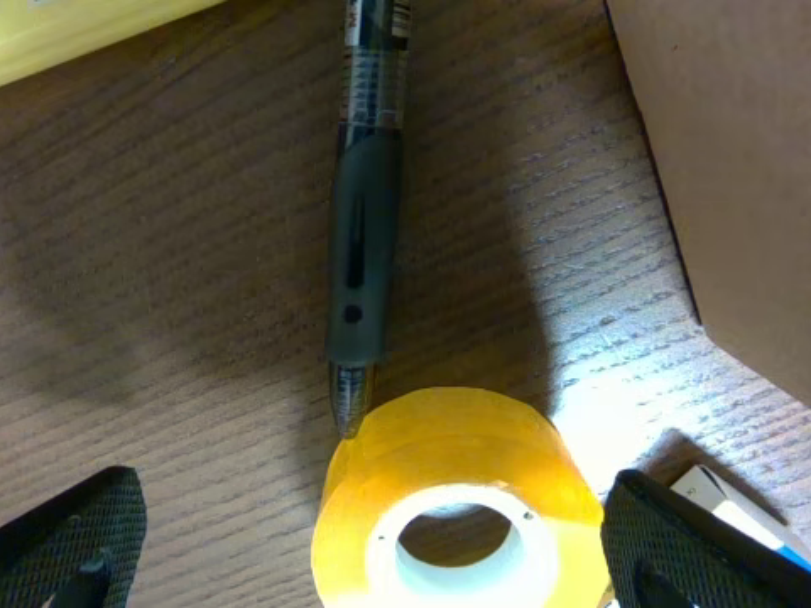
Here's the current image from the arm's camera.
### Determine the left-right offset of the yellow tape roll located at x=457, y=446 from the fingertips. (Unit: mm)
Right 16 mm.

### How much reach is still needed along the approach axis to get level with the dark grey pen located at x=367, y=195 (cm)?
2 cm.

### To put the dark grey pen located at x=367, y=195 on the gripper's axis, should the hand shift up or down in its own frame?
Up.

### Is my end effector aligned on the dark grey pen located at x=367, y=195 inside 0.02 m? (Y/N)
N.

